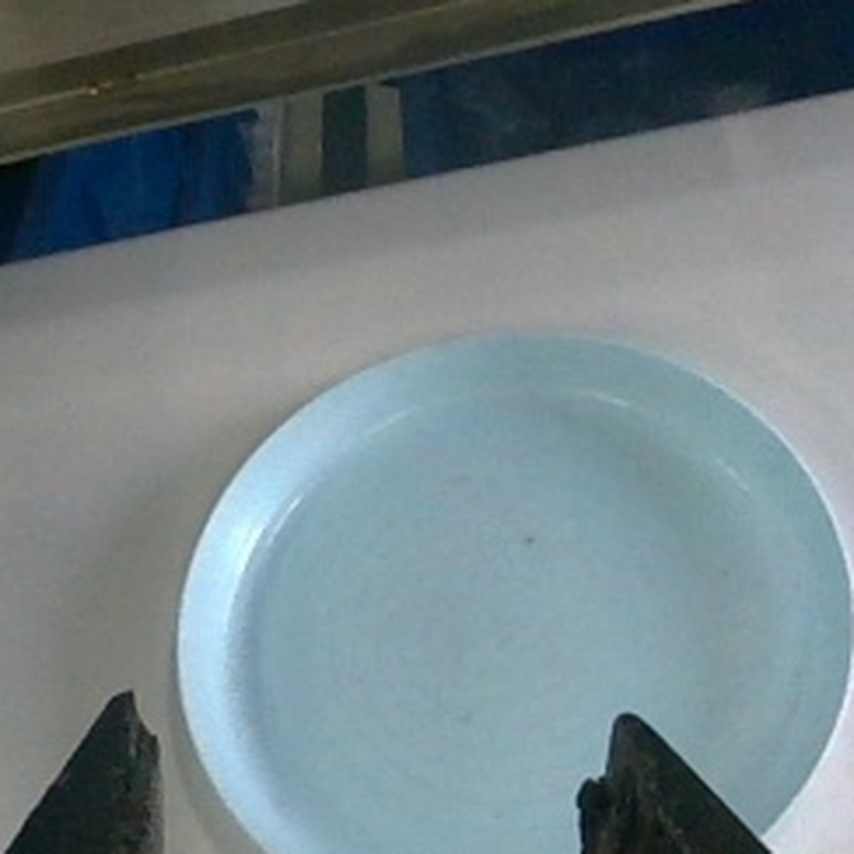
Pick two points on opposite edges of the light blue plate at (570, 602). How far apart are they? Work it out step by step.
True size ≈ 18.1 cm
Opposite edges: (181, 626), (848, 586)
Size in pixels = √((848 - 181)² + (626 - 586)²) = 668 px
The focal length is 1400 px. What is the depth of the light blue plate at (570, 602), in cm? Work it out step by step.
Distance from the camera = focal length × true size / size in pixels = 1400 × 18.1 / 668 = 37.9 cm
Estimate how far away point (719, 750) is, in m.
0.36
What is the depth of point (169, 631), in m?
0.43
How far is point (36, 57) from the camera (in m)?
0.42
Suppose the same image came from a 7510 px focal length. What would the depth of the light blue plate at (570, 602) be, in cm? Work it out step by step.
Distance from the camera = focal length × true size / size in pixels = 7510 × 18.1 / 668 = 203.5 cm
